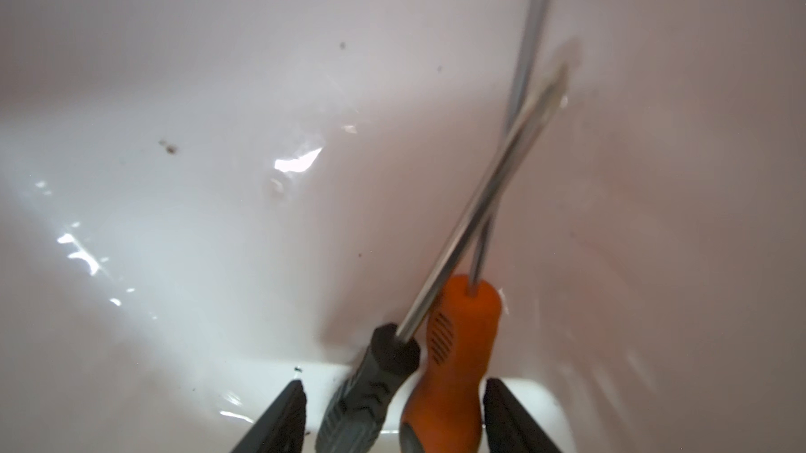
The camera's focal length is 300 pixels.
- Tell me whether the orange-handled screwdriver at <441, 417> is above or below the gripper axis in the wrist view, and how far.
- Down 0.004m
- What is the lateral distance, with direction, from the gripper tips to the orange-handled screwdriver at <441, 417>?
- Right 0.011m
